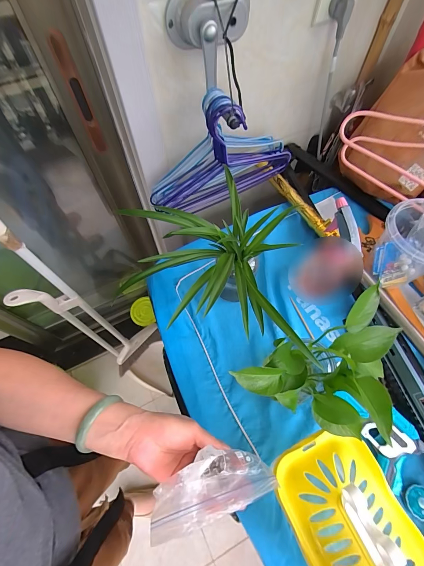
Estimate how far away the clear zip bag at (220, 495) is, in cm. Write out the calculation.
Opposite edges: (150, 534), (275, 477)
True span: about 14.4 cm
Span in pixels = sqrt((275 - 150)^2 + (534 - 477)^2) = 137 px
Focal length: about 280 px
Distance = focal length * true span / span in pixels = 280 * 14.4 / 137 = 29.4 cm
